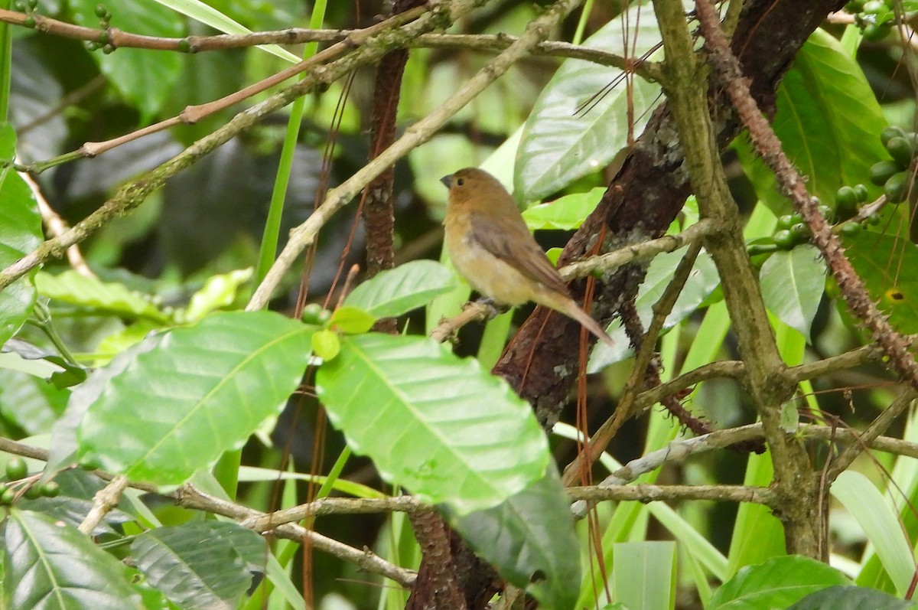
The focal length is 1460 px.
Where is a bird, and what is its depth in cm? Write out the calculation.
Location: (502, 248)
Opposite edges: (441, 178), (610, 345)
Span in the image = sqrt((610 - 441)**2 + (345 - 178)**2) = 238 px
True span ~ 8.3 cm
Distance = focal length * true span / span in the image = 1460 * 8.3 / 238 = 50.9 cm
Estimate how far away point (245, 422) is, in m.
0.274
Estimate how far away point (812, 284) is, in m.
0.365
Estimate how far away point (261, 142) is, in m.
0.648
